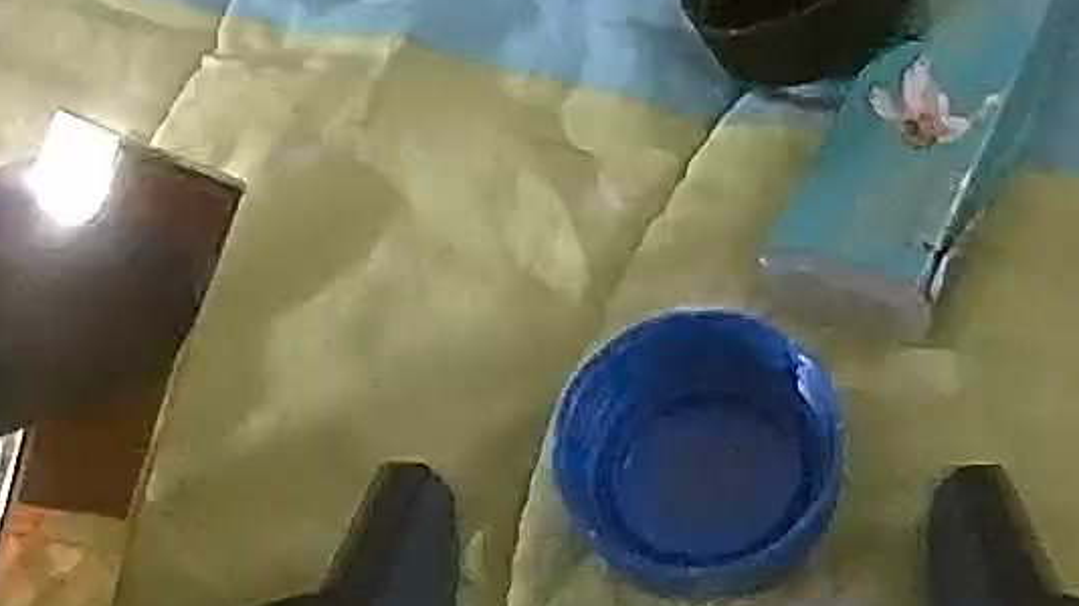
Is the blue cap at x=702, y=451 positioned on the right or on the left of the teal box at x=936, y=93, as seen in the image?
Left.
Image-space vertical direction of the blue cap at x=702, y=451 relative to the teal box at x=936, y=93: up or down?
Down.
Assess: is the blue cap at x=702, y=451 too wide for a finger spread of 5 cm? (yes/no)
No.
